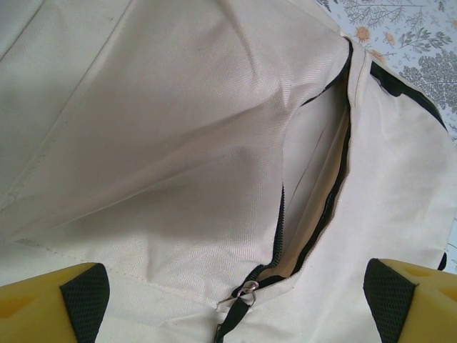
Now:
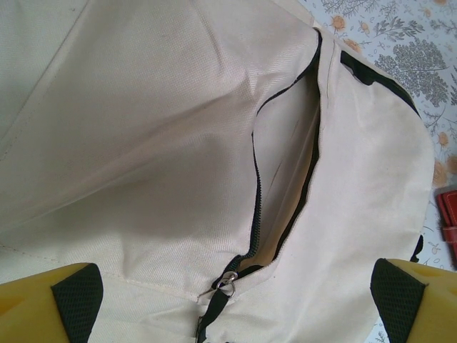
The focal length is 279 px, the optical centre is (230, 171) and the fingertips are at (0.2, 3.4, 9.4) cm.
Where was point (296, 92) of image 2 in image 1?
[322, 101]
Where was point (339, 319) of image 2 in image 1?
[357, 335]
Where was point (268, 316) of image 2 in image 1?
[285, 327]
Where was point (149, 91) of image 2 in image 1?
[183, 100]
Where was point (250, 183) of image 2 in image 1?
[276, 195]
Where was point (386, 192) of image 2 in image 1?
[410, 206]
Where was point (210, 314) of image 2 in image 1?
[229, 322]
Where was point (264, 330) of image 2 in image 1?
[281, 341]
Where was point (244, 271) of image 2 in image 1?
[265, 281]
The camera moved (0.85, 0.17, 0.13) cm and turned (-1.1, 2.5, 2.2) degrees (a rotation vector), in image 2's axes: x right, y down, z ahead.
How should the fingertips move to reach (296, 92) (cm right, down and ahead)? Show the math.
Match in image 1: (322, 101)
Lens distortion: small
Corrected for the turn = (322, 101) rotated by (1.1, -2.5, -2.2) degrees = (306, 93)
Shift in x = 306 − 296 = 10 px
Pixels from centre = 306 − 230 = 76 px
Depth = (focal length × move right − pixels from centre × move ahead) ÷ shift = (279 × 0.85 − 76 × 0.13) ÷ 10 = (237.15 − 9.88) ÷ 10 = 227.27 ÷ 10 = 22.7 cm
Right of the camera = (x − centre x) × depth ÷ focal length = (296 − 230) × 22.7 ÷ 279 = 5.4 cm
Down from the camera = (y − centre y) × depth ÷ focal length = (92 − 171) × 22.7 ÷ 279 = -6.4 cm
From the fingertips = (right, down, depth) − fingertips = (5.4, -6.4, 22.7) − (0.2, 3.4, 9.4) = (5.2, -9.8, 13.3) cm
Between the fingers? no
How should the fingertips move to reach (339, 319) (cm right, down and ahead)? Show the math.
Match in image 1: (357, 335)
Lens distortion: small
Corrected for the turn = (357, 335) rotated by (1.1, -2.5, -2.2) degrees = (347, 320)
Shift in x = 347 − 339 = 8 px, too small to triangulate
Depth ≈ 26.1 cm
Right of the camera ≈ 10.3 cm
Down from the camera ≈ 14.0 cm
From the fingertips = (right, down, depth) − fingertips = (10.3, 14.0, 26.1) − (0.2, 3.4, 9.4) = (10.1, 10.6, 16.7) cm
Between the fingers? no
